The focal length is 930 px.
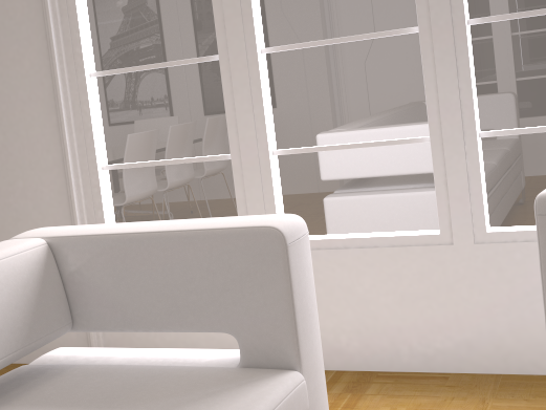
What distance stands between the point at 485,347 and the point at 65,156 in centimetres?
190

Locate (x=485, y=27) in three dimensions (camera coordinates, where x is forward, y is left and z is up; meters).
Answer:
(3.43, -0.76, 0.64)

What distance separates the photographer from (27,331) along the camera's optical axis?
2.22 m

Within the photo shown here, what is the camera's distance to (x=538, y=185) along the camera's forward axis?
347 cm

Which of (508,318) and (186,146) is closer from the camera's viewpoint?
(508,318)

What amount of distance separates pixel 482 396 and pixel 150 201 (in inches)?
61.4

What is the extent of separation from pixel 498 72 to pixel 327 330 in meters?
1.19

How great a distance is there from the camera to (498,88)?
136 inches

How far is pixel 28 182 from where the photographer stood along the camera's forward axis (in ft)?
13.6

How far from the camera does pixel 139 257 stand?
91.0 inches

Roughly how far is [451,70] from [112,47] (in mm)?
1433

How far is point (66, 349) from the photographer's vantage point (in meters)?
2.61

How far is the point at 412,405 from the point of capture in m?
3.34

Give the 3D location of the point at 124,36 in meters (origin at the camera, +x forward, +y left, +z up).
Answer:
(3.91, 0.64, 0.72)

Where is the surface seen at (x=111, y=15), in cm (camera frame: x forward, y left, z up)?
(392, 69, 82)

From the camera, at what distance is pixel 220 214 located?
3.90m

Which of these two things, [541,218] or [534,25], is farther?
[534,25]

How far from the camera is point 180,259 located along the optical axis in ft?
7.46

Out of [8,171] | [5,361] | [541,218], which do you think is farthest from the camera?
[8,171]

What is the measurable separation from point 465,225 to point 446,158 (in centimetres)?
26

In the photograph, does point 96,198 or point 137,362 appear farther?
point 96,198

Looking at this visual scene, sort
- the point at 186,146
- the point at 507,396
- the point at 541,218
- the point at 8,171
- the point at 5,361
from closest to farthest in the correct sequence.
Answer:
the point at 5,361 < the point at 541,218 < the point at 507,396 < the point at 186,146 < the point at 8,171

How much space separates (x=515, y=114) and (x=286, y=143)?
870 millimetres
